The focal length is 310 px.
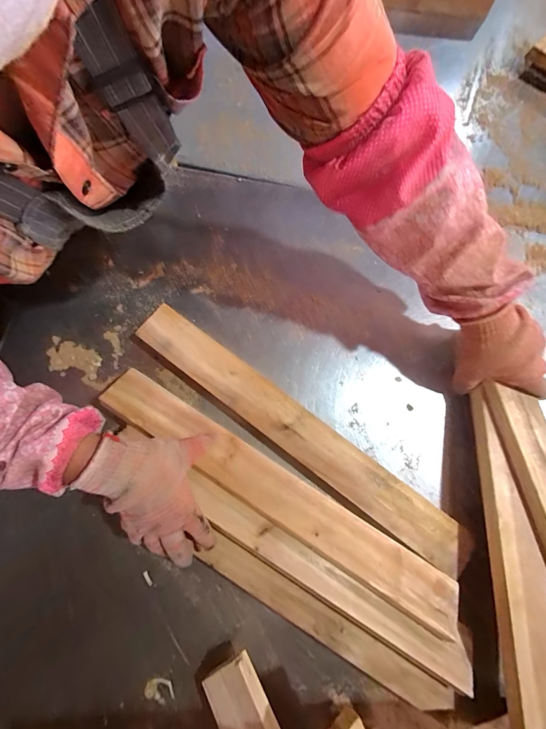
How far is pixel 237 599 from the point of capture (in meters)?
0.378

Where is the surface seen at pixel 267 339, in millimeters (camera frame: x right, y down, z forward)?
(-8, -37, 448)

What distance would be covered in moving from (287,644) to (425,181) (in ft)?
1.676

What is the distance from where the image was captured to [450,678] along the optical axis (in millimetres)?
327

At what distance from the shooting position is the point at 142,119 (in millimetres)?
230

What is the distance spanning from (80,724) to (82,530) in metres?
0.195

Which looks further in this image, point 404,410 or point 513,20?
point 513,20

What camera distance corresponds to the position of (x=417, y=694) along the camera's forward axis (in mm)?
343

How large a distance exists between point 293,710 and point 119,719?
0.196m

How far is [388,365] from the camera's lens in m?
0.442

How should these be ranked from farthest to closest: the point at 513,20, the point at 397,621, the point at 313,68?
the point at 513,20 → the point at 397,621 → the point at 313,68

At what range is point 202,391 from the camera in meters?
0.431

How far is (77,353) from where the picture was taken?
0.438 m

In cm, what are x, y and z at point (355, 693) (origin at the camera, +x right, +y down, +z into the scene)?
(9.6, 38.1, 35.9)

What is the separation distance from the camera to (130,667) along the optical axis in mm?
352

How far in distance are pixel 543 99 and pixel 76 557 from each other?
107.1 centimetres

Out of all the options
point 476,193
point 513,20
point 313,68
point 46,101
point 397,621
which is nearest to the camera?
point 46,101

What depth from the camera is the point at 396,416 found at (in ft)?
1.402

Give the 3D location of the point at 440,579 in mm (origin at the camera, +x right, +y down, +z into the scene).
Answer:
(197, 252, 362)

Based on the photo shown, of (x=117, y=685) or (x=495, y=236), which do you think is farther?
(x=117, y=685)

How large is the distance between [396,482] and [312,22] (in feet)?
1.403

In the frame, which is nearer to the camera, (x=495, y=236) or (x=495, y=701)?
(x=495, y=236)

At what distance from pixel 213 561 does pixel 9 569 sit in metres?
0.248
